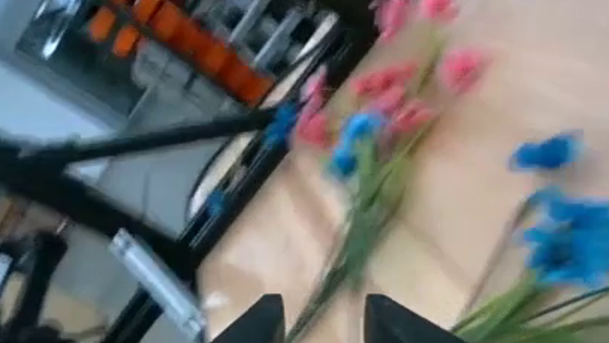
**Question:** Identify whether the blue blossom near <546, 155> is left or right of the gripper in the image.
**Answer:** Right!

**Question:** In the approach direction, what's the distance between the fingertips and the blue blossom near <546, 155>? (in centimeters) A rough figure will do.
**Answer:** About 15 cm.

